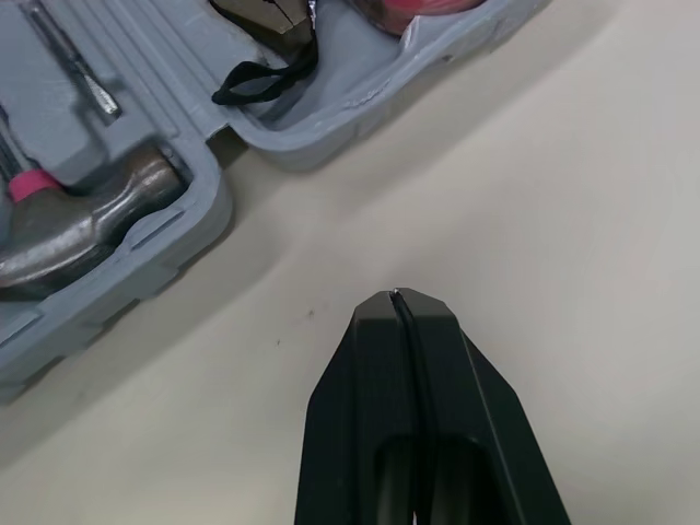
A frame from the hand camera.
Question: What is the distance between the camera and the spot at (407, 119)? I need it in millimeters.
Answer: 126 millimeters.

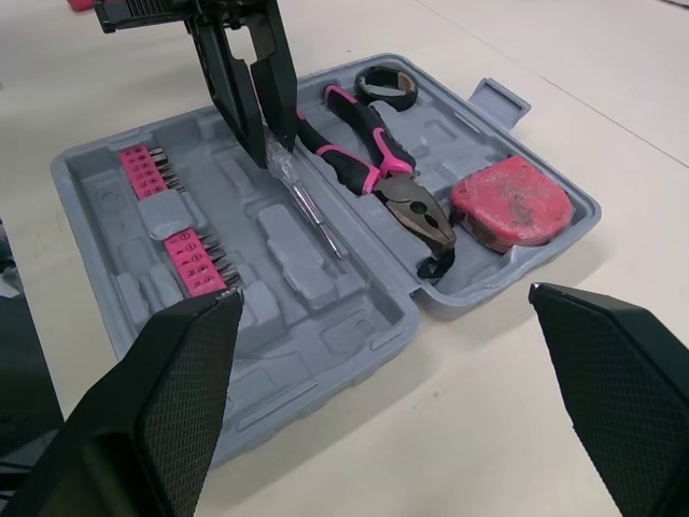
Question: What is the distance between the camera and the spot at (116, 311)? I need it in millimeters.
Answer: 182 millimeters.

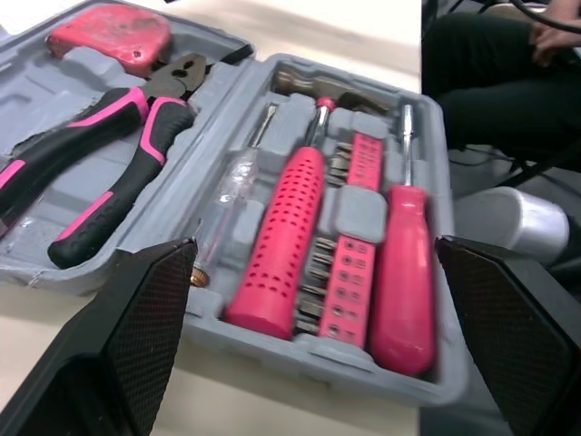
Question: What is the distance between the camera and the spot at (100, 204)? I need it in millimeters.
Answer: 136 millimeters.

